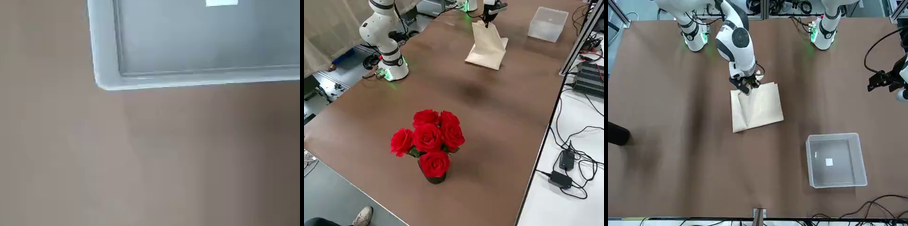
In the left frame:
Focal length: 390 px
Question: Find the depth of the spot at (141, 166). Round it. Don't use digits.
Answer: Fifty-nine centimetres.

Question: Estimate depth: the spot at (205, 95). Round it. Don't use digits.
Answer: Fifty-seven centimetres.

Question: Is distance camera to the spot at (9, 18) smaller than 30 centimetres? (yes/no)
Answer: No.

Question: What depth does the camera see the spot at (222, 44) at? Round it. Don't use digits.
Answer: Fifty-six centimetres.

